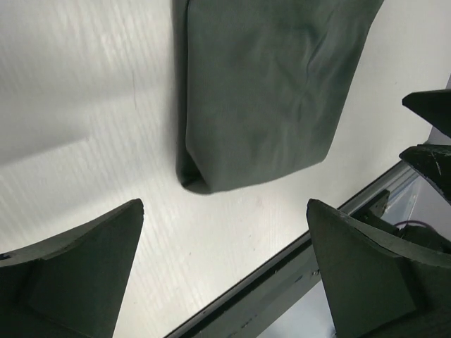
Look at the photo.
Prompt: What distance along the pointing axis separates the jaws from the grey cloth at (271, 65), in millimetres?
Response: Something like 132mm.

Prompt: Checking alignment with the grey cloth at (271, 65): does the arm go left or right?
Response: From what I can see, right.

